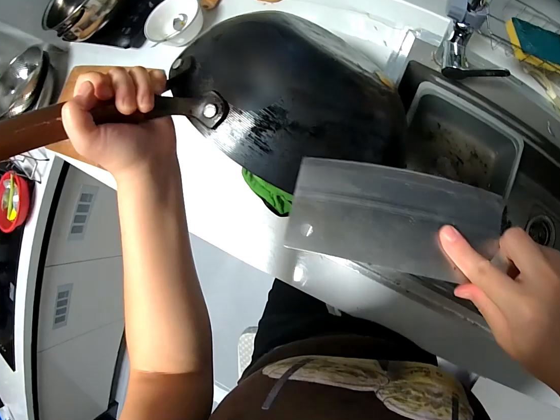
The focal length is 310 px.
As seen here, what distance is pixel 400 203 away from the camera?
0.742 ft

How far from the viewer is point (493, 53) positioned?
465 millimetres

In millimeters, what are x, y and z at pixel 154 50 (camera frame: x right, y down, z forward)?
(-290, -379, 614)

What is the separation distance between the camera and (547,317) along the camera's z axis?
0.131m

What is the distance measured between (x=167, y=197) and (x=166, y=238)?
3.4 cm

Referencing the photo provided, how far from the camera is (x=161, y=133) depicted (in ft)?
0.791

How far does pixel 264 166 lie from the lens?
0.259 meters

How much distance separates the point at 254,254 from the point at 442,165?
42.2 centimetres

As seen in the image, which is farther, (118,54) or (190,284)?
(118,54)

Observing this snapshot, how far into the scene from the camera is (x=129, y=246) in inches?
9.63

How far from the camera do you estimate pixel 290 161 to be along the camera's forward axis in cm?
25.8

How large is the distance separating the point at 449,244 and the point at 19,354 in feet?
4.306

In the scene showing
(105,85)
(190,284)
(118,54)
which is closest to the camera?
(105,85)

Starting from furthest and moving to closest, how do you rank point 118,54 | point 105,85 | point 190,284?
point 118,54, point 190,284, point 105,85

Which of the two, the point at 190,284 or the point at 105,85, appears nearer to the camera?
the point at 105,85

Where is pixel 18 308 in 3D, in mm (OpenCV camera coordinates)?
(-889, 293, 730)

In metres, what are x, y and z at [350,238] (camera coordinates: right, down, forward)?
(0.053, 0.021, 0.230)

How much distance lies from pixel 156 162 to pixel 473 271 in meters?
0.252

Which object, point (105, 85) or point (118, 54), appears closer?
point (105, 85)

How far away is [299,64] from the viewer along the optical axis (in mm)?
251

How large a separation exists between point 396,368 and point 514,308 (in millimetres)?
108

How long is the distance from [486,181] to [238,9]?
2.128 feet

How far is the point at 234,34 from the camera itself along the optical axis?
26.5 centimetres
